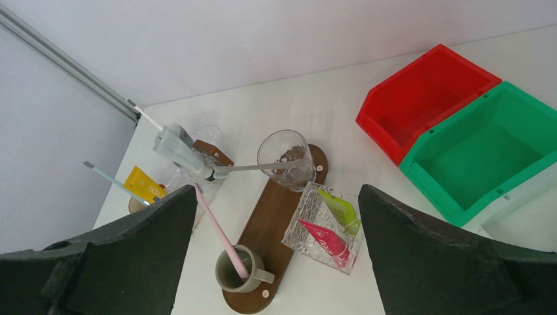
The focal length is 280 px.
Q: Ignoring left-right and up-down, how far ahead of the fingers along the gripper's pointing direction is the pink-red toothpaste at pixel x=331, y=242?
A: Approximately 0.053 m
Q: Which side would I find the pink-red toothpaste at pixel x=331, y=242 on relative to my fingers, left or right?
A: Right
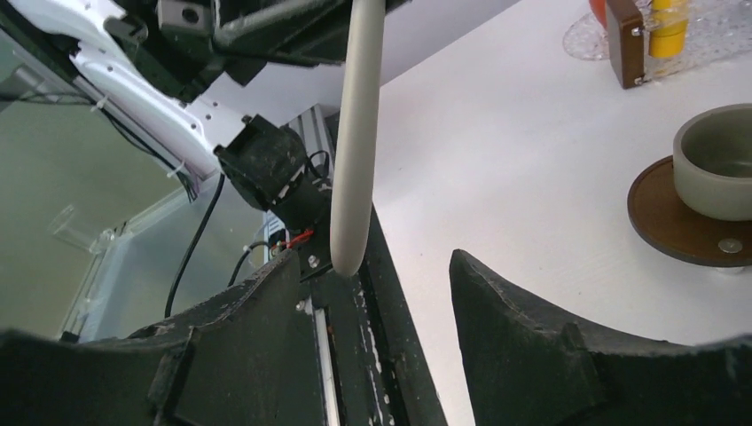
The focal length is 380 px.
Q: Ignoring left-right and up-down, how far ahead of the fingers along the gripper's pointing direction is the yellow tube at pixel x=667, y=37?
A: Approximately 0.282 m
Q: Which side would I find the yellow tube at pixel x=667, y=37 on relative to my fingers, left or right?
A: Right
